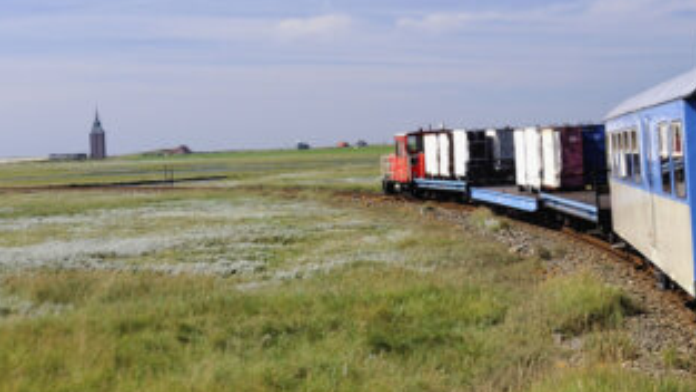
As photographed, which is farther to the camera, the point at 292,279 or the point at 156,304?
the point at 292,279

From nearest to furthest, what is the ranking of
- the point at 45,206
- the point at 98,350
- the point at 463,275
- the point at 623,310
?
1. the point at 98,350
2. the point at 623,310
3. the point at 463,275
4. the point at 45,206

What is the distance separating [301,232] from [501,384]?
70.7 feet

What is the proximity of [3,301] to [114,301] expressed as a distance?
2.01 meters

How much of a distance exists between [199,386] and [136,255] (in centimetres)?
1656

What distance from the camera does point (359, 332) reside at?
1309 centimetres

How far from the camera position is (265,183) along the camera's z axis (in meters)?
76.2

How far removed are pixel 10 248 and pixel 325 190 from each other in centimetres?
3431

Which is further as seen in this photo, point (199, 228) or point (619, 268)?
point (199, 228)

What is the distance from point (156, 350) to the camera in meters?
11.9

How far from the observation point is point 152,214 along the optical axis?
43.9 metres

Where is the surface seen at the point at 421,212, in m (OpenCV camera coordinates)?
(2.68, 0.65, 38.29)

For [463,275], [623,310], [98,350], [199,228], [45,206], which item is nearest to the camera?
[98,350]

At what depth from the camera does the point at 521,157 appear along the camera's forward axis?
33569mm

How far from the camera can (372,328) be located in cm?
1340

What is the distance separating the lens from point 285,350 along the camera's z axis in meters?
12.0

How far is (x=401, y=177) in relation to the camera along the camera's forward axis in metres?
49.5

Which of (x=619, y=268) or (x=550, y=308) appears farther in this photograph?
(x=619, y=268)

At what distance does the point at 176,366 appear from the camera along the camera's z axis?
36.1 ft

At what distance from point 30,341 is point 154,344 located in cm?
166

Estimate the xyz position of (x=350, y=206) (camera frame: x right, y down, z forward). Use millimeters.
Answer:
(-36, 471, 45507)

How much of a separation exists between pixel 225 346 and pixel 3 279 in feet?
30.5

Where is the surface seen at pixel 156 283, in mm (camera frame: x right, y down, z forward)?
(-3801, 1752, 18727)
